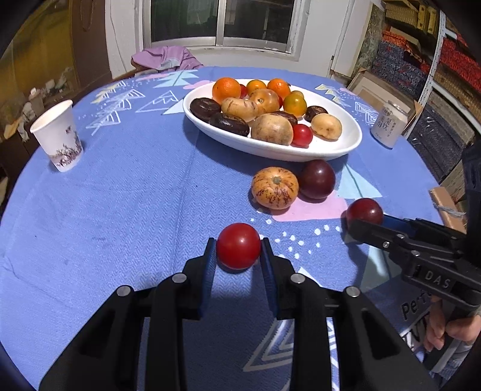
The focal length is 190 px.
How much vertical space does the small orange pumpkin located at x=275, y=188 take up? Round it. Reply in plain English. The small orange pumpkin located at x=275, y=188 rises 3 cm from the table.
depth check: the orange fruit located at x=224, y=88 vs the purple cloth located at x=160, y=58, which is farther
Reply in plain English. Out of the orange fruit located at x=224, y=88 and the purple cloth located at x=160, y=58, the one further from the camera is the purple cloth.
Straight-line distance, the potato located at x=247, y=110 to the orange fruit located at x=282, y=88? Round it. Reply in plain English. The vector from the potato located at x=247, y=110 to the orange fruit located at x=282, y=88 has a length of 13 cm.
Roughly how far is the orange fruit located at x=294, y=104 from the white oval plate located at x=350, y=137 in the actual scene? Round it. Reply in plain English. Measured point to point, the orange fruit located at x=294, y=104 and the white oval plate located at x=350, y=137 are 9 cm apart.
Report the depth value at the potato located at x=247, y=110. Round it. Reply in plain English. The camera is separated from the potato located at x=247, y=110 by 20 cm.
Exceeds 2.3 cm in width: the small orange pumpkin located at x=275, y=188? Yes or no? yes
